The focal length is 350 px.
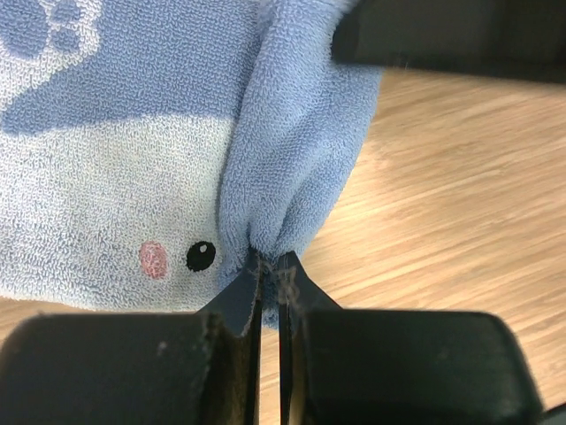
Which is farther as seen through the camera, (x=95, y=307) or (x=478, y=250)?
(x=478, y=250)

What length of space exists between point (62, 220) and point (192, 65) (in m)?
0.076

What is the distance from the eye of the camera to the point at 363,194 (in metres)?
0.164

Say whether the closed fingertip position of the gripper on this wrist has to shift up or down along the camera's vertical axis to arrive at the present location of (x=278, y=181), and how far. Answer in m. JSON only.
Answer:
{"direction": "up", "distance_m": 0.031}

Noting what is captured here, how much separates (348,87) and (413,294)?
0.111 metres

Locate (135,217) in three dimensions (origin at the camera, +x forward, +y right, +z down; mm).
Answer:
(135, -58, 1)

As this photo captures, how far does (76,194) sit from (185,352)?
0.397 ft

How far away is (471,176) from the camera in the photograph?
175 millimetres

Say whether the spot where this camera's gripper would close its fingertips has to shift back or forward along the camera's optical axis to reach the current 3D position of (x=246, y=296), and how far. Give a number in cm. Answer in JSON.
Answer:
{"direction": "back", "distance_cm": 5.7}

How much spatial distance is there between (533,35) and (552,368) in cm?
22.3

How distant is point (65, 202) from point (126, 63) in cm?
5.6

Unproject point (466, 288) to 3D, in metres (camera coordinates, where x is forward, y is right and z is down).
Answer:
(0.188, 0.100, 0.040)

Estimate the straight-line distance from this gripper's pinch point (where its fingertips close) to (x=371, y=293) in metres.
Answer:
0.059

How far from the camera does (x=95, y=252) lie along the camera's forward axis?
0.437 feet

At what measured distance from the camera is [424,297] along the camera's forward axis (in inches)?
7.23

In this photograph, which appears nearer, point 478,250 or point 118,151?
point 118,151

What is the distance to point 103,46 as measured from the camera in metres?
0.121

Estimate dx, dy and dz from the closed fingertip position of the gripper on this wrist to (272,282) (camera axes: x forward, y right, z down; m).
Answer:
(-0.019, -0.001, 0.007)

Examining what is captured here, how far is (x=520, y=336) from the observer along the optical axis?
0.204 metres

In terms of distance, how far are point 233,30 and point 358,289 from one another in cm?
12.8

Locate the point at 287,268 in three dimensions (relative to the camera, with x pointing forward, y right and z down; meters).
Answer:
(0.118, 0.001, 0.018)

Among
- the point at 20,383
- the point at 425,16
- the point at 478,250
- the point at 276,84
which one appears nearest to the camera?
the point at 20,383

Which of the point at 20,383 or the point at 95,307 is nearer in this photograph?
the point at 20,383

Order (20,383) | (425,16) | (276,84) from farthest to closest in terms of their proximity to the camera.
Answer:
1. (276,84)
2. (425,16)
3. (20,383)

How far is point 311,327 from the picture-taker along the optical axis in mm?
41

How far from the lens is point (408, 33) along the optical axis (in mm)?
99

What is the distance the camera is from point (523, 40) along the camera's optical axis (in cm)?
7.9
